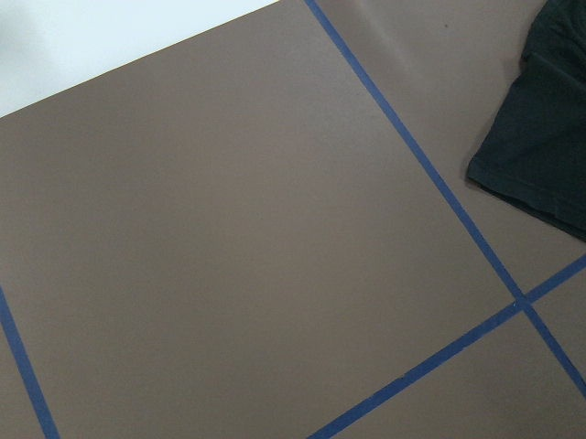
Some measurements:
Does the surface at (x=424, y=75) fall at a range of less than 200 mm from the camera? nope
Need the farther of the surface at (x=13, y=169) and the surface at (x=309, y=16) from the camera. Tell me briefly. Farther: the surface at (x=309, y=16)
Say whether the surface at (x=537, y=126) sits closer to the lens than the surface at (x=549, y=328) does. nope
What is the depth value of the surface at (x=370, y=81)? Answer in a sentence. The depth is 449 mm.
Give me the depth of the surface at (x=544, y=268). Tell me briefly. 401 mm.
